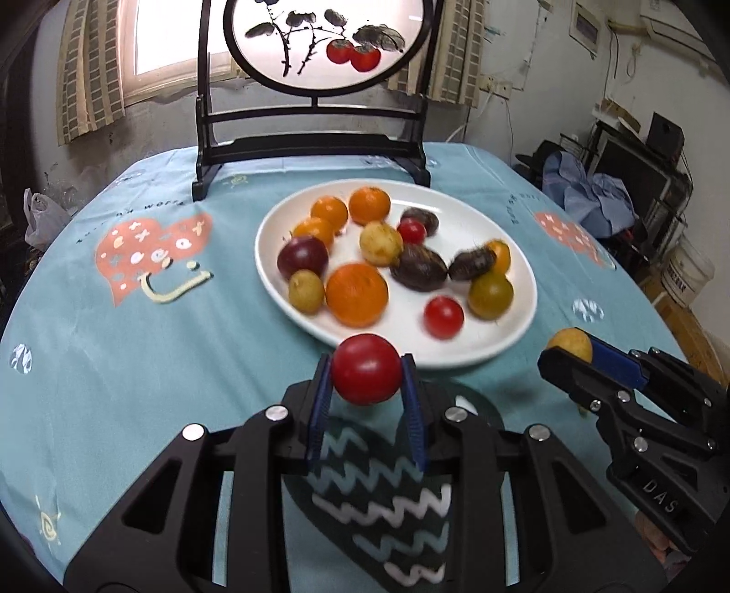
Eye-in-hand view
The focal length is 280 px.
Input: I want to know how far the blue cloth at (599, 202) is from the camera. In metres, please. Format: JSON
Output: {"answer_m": 0.757}
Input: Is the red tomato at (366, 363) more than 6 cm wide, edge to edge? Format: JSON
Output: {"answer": false}
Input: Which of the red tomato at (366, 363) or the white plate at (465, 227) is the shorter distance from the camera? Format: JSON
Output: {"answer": "red tomato"}
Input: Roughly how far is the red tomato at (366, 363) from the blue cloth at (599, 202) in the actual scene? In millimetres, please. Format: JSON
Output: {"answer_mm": 1168}
